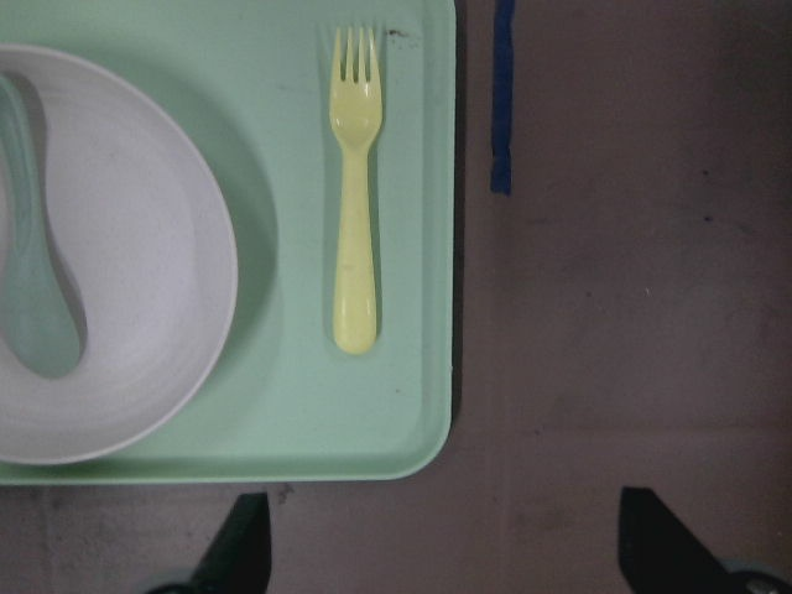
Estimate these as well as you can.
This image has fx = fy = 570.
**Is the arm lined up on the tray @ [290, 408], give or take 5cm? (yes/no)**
no

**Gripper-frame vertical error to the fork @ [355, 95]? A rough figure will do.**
14cm up

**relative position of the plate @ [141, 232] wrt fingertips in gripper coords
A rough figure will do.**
14cm to the left, 8cm up and 14cm forward

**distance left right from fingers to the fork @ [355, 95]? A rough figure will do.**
3cm to the left

